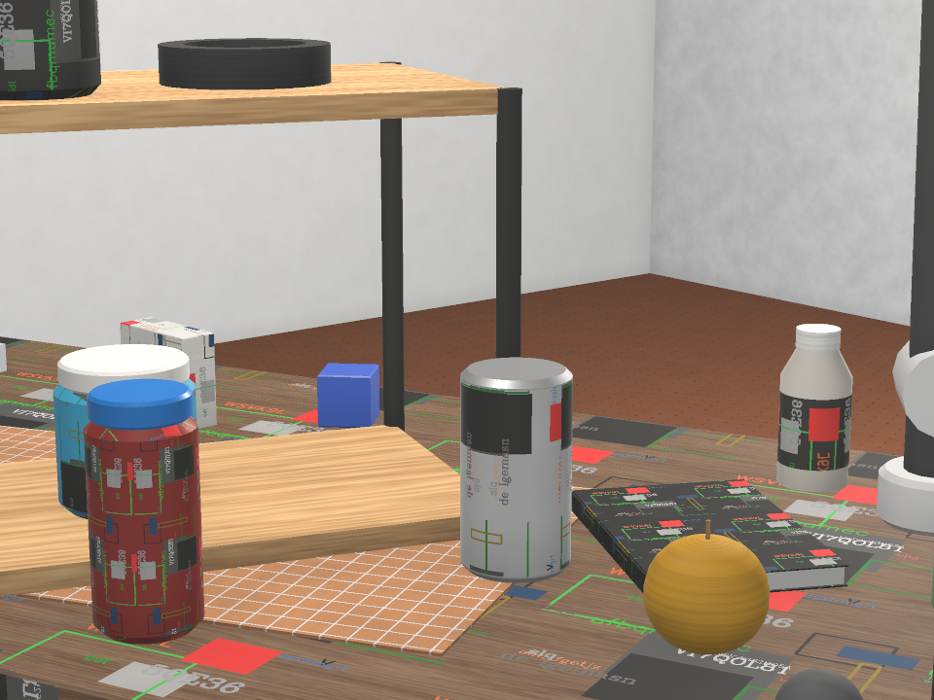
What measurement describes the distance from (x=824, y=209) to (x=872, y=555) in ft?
12.354

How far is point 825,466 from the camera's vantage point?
1.267 meters

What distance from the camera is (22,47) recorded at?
3.385 feet

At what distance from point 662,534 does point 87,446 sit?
359mm

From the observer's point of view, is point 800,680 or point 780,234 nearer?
point 800,680

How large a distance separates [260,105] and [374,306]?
3.690 m

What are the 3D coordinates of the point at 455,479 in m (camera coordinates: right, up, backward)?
(-0.007, -0.086, -1.242)

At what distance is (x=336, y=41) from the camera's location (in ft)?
14.890

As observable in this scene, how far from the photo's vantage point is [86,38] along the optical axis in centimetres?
105.4

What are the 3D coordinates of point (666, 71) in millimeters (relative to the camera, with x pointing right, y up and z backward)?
(555, 774, -5188)

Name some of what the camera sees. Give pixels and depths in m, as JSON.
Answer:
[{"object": "cube", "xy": [348, 395], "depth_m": 1.426}, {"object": "can", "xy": [516, 469], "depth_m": 1.072}]

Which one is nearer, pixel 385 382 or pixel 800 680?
pixel 800 680

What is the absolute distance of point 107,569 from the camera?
3.246ft

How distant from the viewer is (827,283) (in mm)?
4844

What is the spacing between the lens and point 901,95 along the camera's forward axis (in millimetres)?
4574

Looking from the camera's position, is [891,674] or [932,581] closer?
[891,674]

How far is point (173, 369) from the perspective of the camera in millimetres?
1150

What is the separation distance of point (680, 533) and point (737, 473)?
18.6 cm
